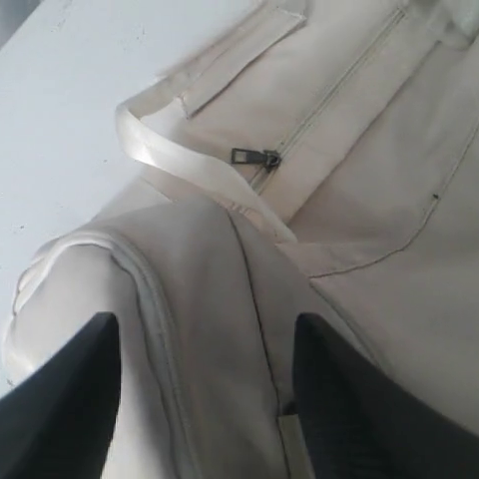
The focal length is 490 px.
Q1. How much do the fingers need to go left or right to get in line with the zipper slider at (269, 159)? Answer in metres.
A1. My estimate is 0.044 m to the right.

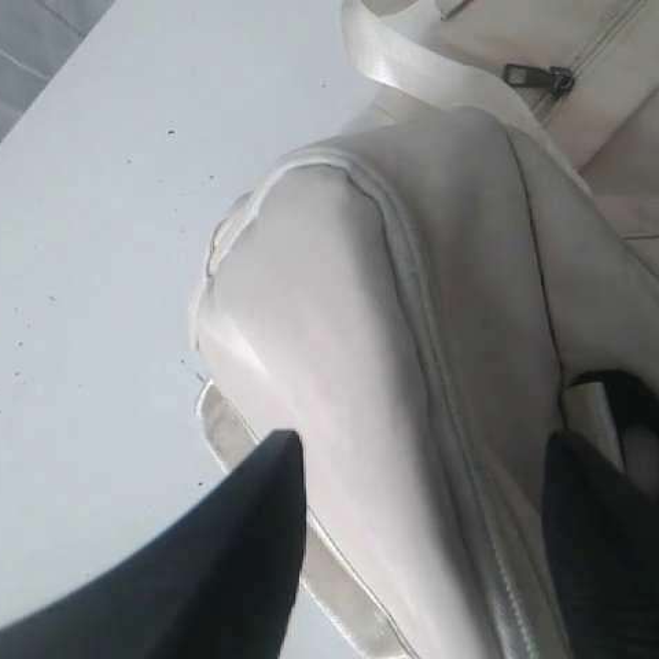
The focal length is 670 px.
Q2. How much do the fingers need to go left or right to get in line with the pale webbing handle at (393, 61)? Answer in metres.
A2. My estimate is 0.012 m to the left.

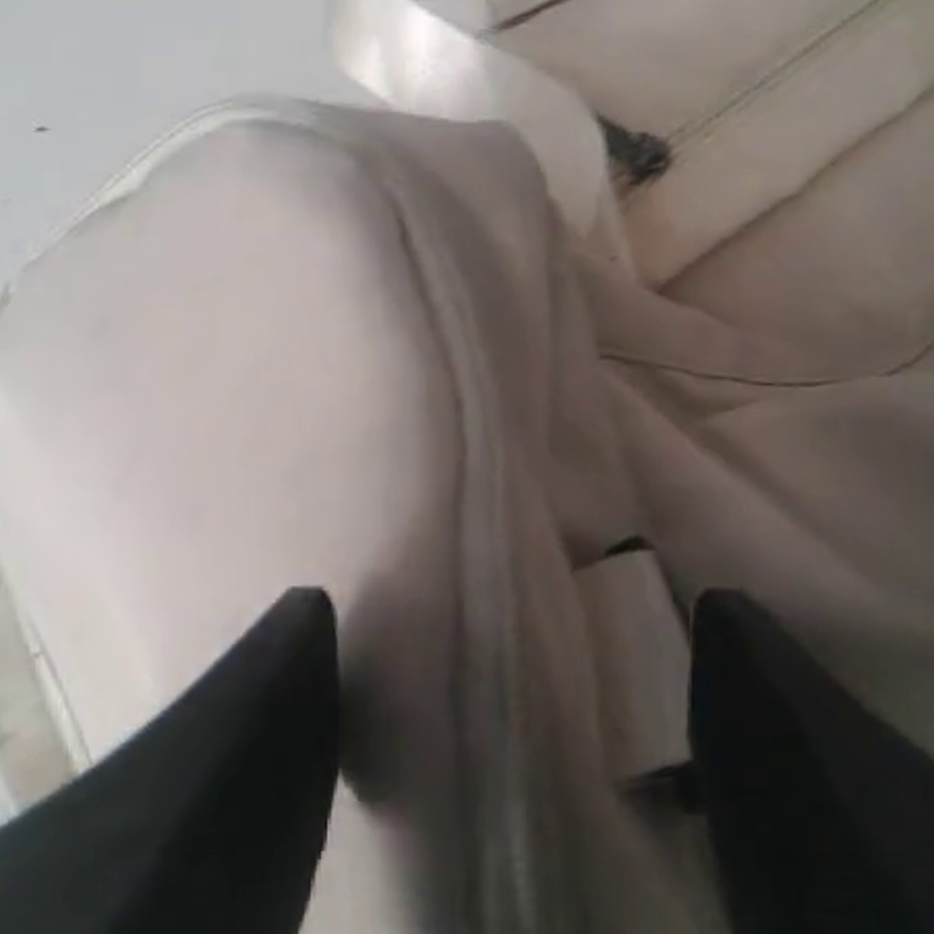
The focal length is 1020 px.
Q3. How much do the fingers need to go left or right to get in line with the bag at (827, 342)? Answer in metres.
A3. My estimate is 0.086 m to the right.

